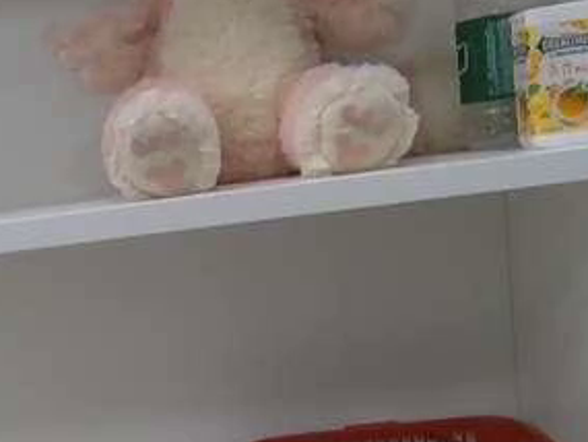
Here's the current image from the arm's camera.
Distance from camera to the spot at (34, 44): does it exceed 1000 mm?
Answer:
Nope.
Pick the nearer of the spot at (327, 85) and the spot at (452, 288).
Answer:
spot at (327, 85)
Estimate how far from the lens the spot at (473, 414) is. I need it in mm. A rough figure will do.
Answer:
723
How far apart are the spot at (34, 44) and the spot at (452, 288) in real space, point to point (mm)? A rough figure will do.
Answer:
408
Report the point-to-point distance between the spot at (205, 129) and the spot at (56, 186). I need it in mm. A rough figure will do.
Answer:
260
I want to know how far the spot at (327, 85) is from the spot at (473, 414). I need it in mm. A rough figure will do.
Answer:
371
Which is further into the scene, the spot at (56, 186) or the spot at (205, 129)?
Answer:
spot at (56, 186)
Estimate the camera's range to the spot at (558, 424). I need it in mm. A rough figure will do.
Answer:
635
